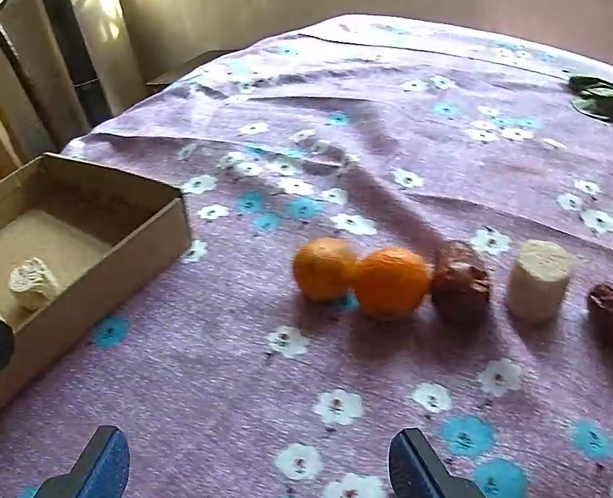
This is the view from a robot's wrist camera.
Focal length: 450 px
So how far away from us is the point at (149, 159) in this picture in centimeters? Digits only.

38.3

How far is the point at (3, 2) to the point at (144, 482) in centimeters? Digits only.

98.3

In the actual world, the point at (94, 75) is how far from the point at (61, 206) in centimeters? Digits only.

165.7

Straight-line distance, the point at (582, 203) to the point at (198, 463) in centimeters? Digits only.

28.6

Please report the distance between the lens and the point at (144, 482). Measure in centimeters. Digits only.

15.9

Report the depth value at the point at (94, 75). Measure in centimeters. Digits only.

167.2

